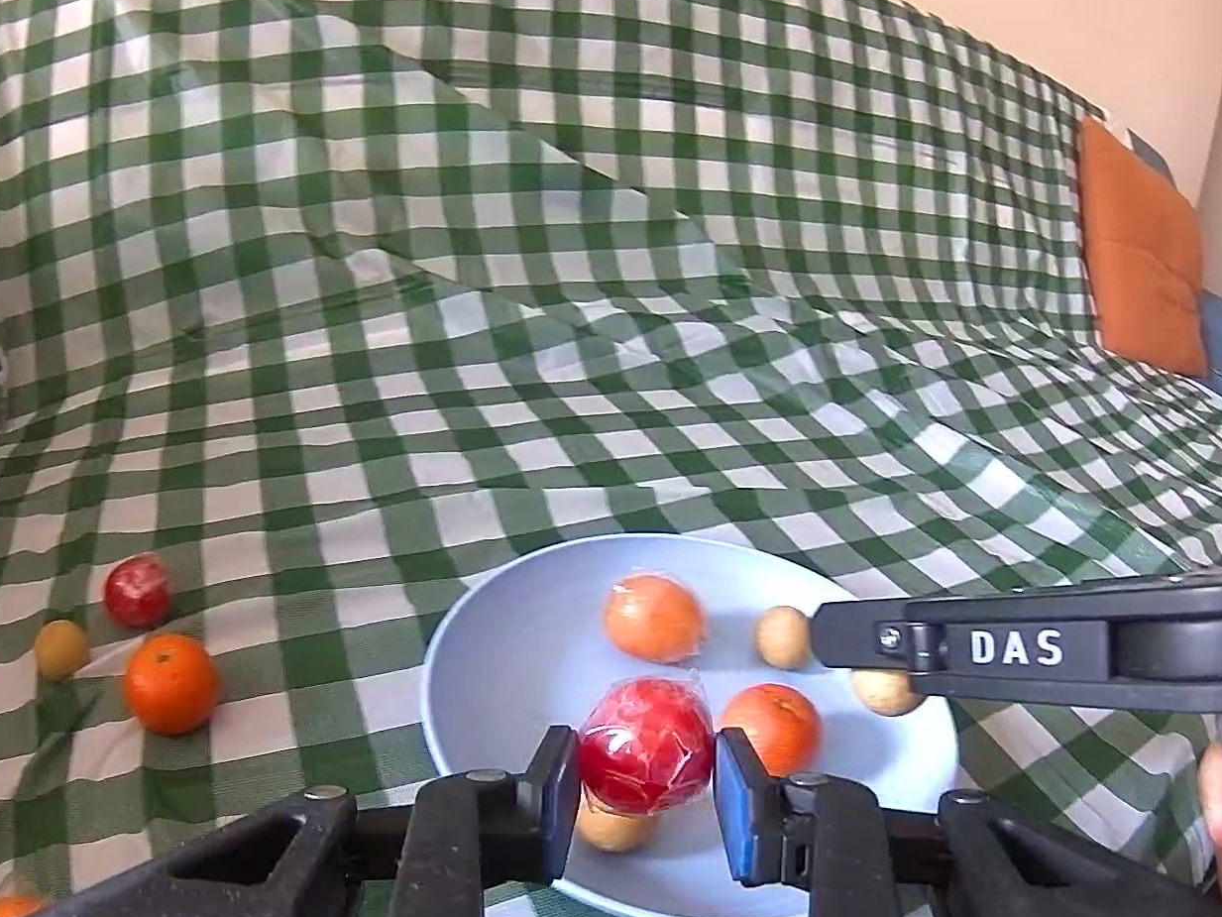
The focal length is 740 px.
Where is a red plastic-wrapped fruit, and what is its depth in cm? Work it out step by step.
Pixel: (645, 759)
Edge pixels: (646, 677), (646, 815)
Size in the image = 815 - 677 = 138 px
Real size ≈ 2.8 cm
Distance from the camera = focal length · real size / size in the image = 740 · 2.8 / 138 = 15.0 cm
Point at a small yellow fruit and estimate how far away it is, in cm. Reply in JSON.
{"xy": [62, 648], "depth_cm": 23.0}
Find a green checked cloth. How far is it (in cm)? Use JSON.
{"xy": [571, 353], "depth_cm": 54.6}
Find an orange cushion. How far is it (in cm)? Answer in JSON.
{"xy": [1146, 254], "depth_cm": 98.1}
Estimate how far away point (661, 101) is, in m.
0.61
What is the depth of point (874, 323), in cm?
71.4
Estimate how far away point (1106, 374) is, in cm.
85.4
